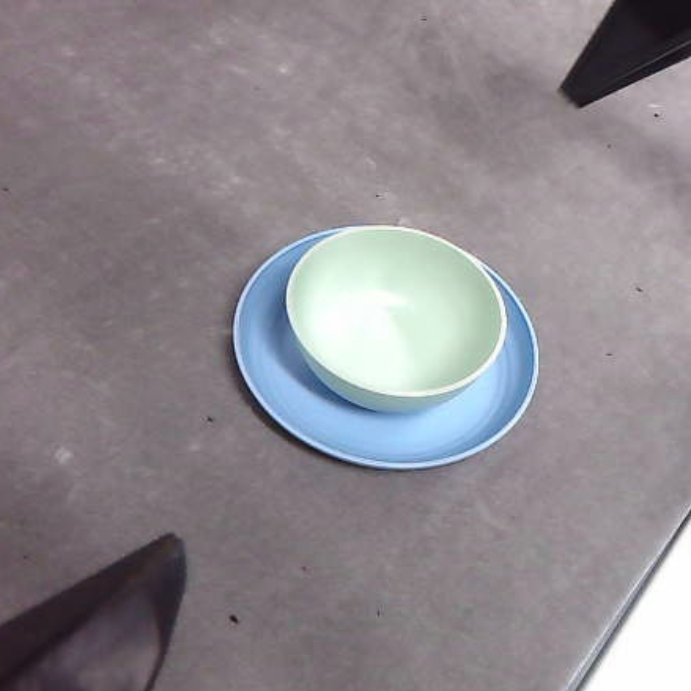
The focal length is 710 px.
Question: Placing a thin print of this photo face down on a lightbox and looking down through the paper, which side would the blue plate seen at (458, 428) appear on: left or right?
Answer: left

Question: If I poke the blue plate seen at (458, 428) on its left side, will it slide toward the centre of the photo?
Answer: no

